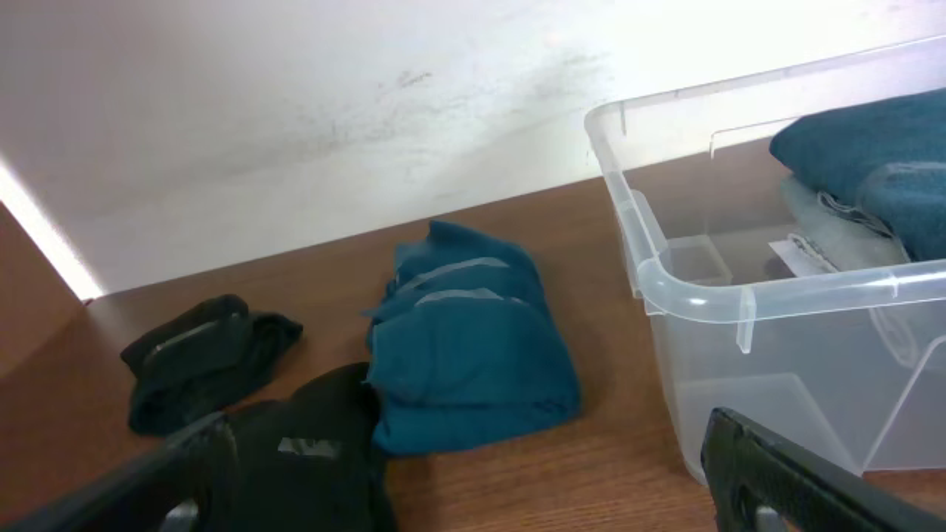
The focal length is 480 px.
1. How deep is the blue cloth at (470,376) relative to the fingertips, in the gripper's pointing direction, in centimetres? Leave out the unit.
14.9
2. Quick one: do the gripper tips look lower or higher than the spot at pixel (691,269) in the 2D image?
Lower.
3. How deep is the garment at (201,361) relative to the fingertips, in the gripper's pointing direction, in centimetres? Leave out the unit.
24.5
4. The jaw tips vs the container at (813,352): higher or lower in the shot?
Lower.
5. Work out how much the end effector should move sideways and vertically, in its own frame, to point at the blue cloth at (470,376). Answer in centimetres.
0.2 left, then 10.5 down
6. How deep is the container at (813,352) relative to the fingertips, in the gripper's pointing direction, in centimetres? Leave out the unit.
7.9
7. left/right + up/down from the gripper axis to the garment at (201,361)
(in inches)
8.8 left, then 6.6 down
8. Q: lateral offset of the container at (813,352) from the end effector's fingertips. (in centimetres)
13.0 right
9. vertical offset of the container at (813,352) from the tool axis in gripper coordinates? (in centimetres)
3.7 down
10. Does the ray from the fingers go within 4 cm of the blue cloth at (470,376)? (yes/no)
No.
